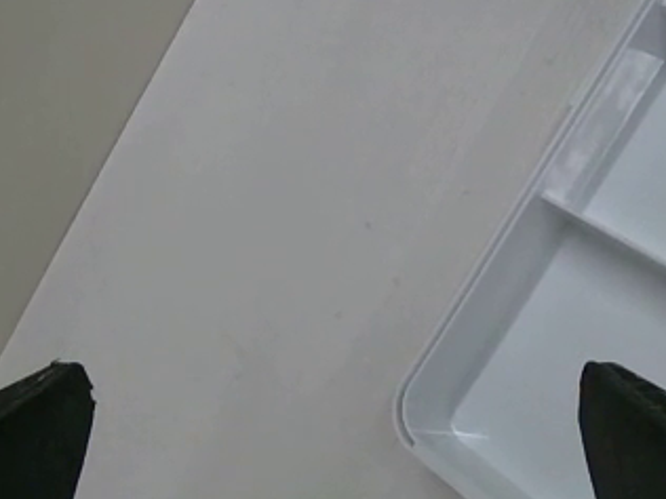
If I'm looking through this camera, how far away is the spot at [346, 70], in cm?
42.5 cm.
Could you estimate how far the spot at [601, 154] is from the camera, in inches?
12.5 in.
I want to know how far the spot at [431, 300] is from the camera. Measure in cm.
36.3 cm.
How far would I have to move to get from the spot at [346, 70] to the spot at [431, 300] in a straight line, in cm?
13.4 cm.
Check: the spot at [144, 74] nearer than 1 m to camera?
Yes.
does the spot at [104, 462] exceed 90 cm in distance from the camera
No.
